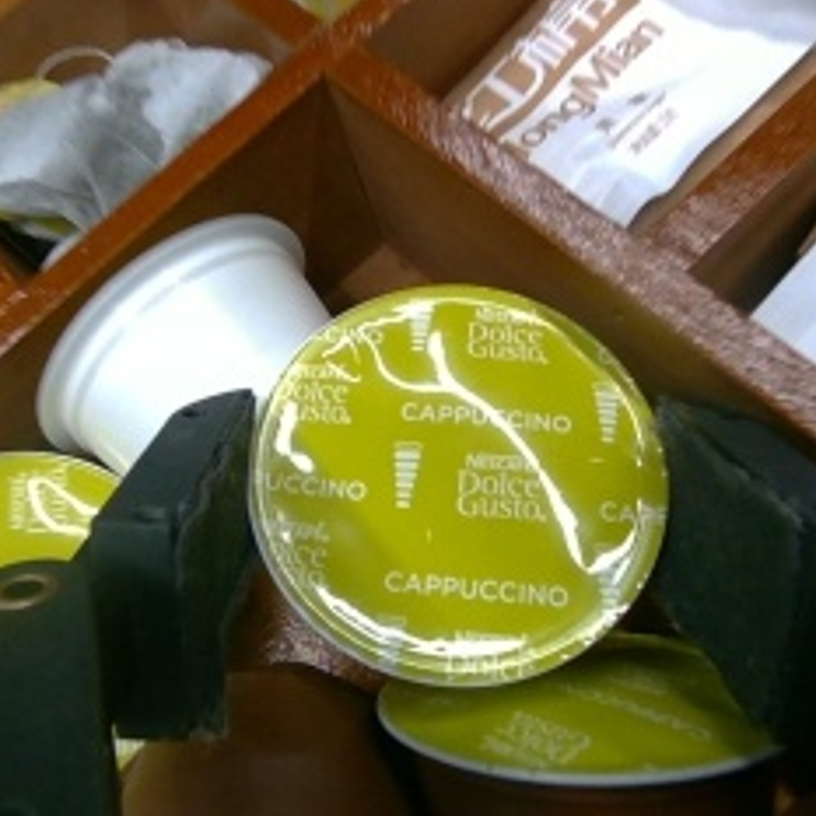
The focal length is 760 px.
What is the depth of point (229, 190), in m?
0.12
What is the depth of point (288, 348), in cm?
11.0
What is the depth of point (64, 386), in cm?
11.8
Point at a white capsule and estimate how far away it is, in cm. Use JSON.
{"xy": [187, 327], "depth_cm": 10.9}
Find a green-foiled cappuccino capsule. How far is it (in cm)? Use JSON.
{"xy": [457, 485], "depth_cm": 8.3}
